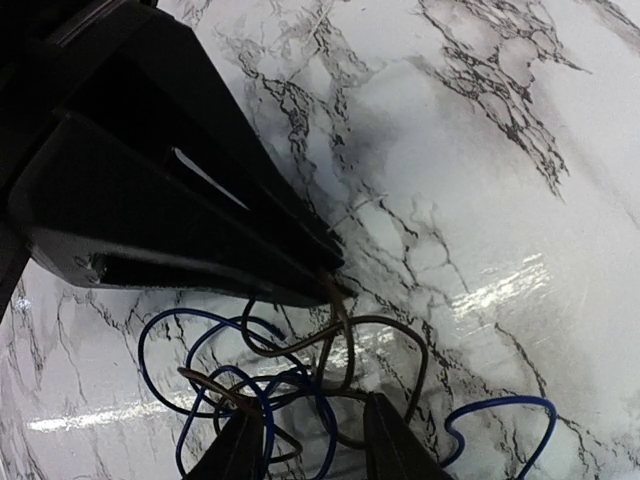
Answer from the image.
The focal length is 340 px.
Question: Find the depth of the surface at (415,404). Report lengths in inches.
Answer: Close to 3.6 inches.

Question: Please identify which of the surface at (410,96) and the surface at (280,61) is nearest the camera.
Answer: The surface at (410,96), I think.

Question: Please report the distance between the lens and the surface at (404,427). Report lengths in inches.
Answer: 2.9 inches, roughly.

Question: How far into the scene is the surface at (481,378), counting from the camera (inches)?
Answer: The depth is 3.5 inches.

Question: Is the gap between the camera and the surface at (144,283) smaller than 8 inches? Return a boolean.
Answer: true

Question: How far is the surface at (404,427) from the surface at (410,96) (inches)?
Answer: Roughly 4.2 inches in a straight line.

